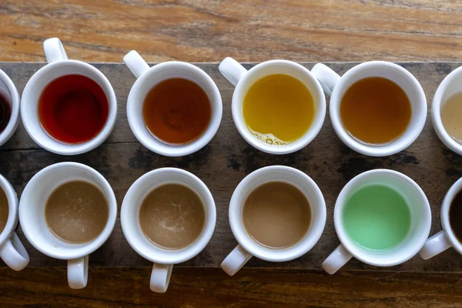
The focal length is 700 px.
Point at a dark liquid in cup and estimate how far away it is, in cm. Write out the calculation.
Pixel: (73, 108)
Edge pixels: (38, 107), (108, 110)
Span in pixels = sqrt((108 - 38)^2 + (110 - 107)^2) = 70 px
Physical span: about 5.2 cm
Depth = focal length * physical span / span in pixels = 700 * 5.2 / 70 = 52.0 cm
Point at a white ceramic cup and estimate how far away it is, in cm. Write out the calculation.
Pixel: (41, 227)
Edge pixels: (55, 164), (76, 287)
Span in pixels = sqrt((76 - 55)^2 + (287 - 164)^2) = 125 px
Physical span: about 8.8 cm
Depth = focal length * physical span / span in pixels = 700 * 8.8 / 125 = 49.3 cm
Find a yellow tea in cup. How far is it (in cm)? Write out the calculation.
Pixel: (278, 109)
Edge pixels: (242, 107), (314, 111)
Span in pixels = sqrt((314 - 242)^2 + (111 - 107)^2) = 72 px
Physical span: about 5.4 cm
Depth = focal length * physical span / span in pixels = 700 * 5.4 / 72 = 52.5 cm
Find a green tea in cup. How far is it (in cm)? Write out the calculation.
Pixel: (376, 217)
Edge pixels: (348, 198), (406, 236)
Span in pixels = sqrt((406 - 348)^2 + (236 - 198)^2) = 69 px
Physical span: about 5.1 cm
Depth = focal length * physical span / span in pixels = 700 * 5.1 / 69 = 51.7 cm
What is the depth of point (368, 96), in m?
0.521
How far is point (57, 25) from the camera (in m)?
0.579
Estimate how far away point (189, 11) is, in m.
0.578
